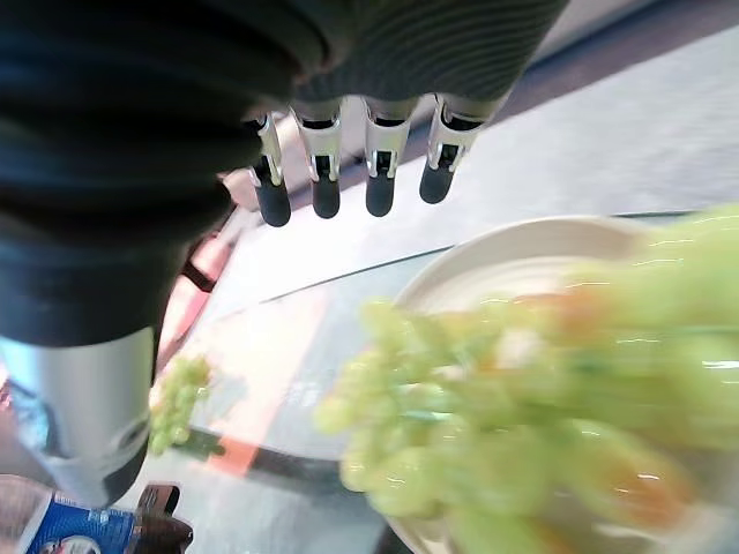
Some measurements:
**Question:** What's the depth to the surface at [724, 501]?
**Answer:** It's 82 millimetres away.

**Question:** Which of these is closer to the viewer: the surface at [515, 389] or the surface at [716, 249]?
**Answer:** Going with the surface at [716, 249].

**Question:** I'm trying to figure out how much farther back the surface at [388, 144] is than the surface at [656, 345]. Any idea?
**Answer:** About 71 millimetres.

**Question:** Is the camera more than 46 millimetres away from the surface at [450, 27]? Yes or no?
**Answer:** Yes.

